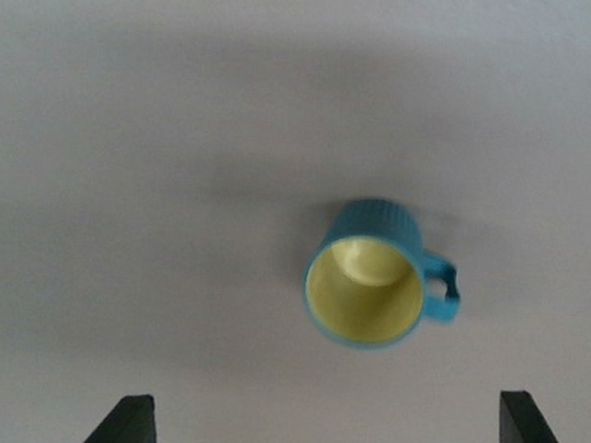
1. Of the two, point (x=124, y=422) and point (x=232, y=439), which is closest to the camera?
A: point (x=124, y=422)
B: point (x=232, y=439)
A
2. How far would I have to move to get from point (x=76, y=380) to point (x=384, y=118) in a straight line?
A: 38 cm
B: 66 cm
A
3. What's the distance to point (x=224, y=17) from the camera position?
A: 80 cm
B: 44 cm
B
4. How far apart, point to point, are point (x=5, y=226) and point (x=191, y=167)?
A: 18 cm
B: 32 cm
A
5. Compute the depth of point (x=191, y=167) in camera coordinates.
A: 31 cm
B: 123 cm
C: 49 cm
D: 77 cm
C
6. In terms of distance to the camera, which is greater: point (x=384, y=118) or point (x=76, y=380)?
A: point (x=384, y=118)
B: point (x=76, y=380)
B
